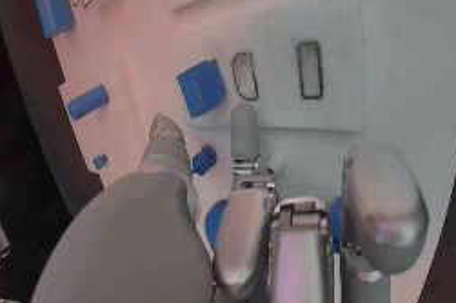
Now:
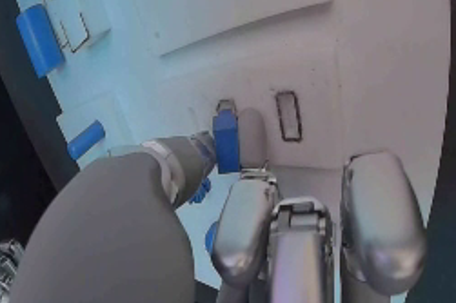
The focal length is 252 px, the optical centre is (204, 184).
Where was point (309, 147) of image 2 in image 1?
[330, 107]
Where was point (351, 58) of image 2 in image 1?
[376, 12]
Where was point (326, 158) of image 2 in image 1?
[346, 119]
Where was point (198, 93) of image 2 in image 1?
[213, 47]
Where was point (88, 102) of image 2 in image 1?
[93, 65]
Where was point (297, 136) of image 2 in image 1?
[317, 94]
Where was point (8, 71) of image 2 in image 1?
[15, 41]
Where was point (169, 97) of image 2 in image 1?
[181, 53]
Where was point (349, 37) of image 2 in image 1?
out of view
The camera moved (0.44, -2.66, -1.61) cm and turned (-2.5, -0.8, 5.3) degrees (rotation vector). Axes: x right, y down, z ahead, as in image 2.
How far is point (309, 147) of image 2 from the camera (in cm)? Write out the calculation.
Same point in image 1: (330, 107)
Lens distortion: too large to triangulate
Depth by eye ≈ 13.0 cm
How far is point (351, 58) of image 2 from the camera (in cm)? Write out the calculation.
Same point in image 1: (376, 12)
Lens distortion: too large to triangulate
Depth by eye ≈ 10.0 cm
